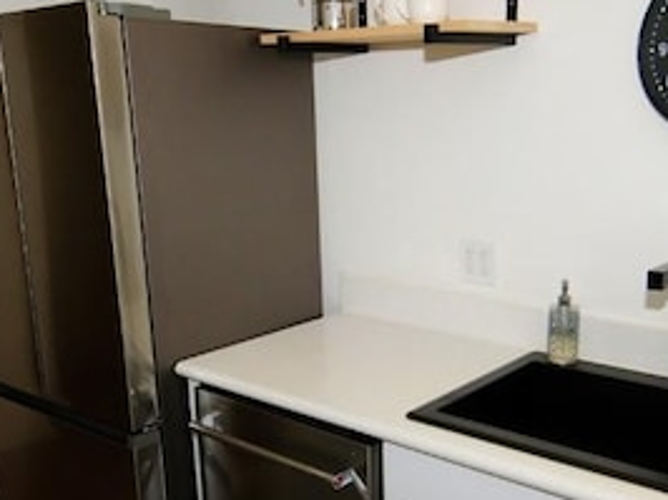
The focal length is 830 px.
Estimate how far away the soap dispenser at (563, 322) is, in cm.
189.5
